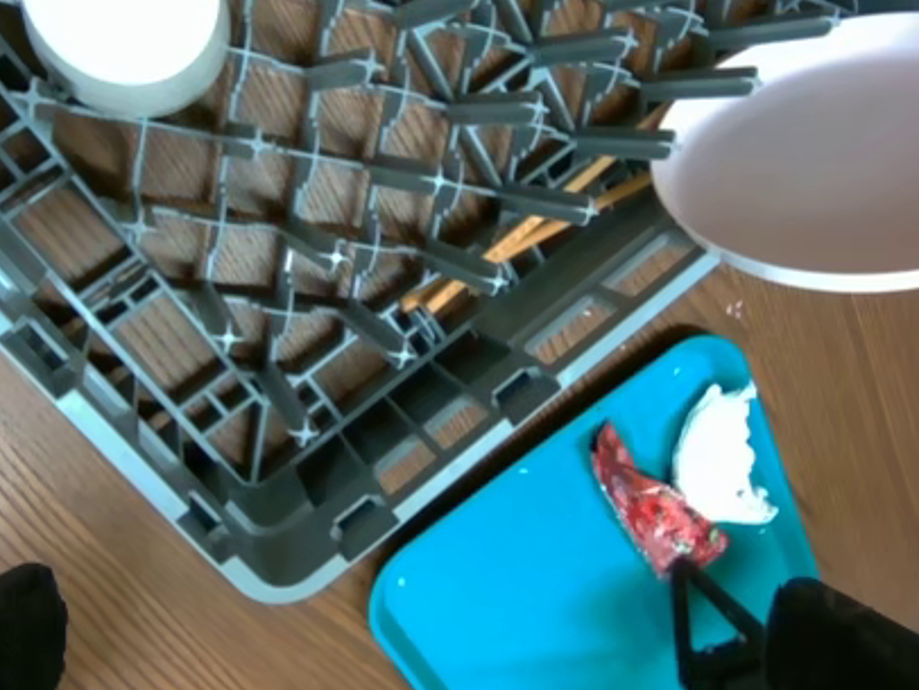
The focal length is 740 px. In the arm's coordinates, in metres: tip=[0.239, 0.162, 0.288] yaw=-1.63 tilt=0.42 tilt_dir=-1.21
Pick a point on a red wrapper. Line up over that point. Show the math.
Red wrapper: at (666, 525)
Spot straight below the gripper: (187, 255)
Offset right in the picture: about 0.294 m
Offset up in the picture: about -0.198 m
Picture right, in the arm's axes = (cos(yaw), sin(yaw)) = (cos(-1.63), sin(-1.63)) = (-0.059, -0.998)
Picture up, in the arm's axes = (-sin(yaw), cos(yaw)) = (0.998, -0.059)
Move = offset right * picture right + offset up * picture up = 0.294 * (-0.059, -0.998) + (-0.198) * (0.998, -0.059) = (-0.215, -0.282) m
New position = tip + move = (0.239, 0.162) + (-0.215, -0.282) = (0.024, -0.120) m
Distance to move = sqrt((-0.215)^2 + (-0.282)^2) = 0.355 m
Lined up before the move (within 0.02 m)? 0.355 >= 0.02, so no
